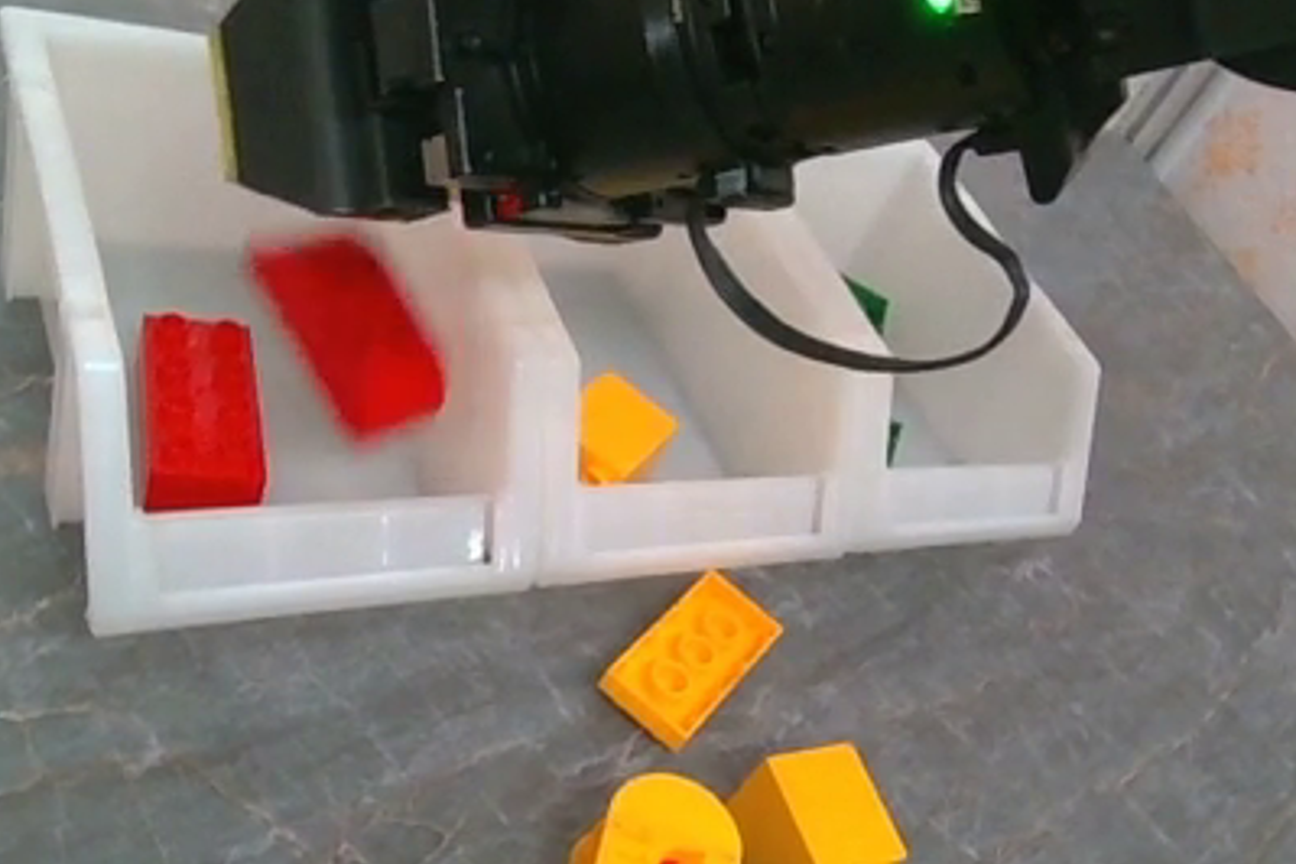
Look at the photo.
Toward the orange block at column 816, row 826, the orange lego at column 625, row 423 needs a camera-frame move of 6 centimetres to the right, 12 centimetres down and 7 centimetres back.
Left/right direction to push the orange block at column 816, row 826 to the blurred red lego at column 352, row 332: left.
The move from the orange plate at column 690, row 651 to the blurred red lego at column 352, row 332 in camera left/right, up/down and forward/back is 10 centimetres to the left, 10 centimetres up and 3 centimetres back.
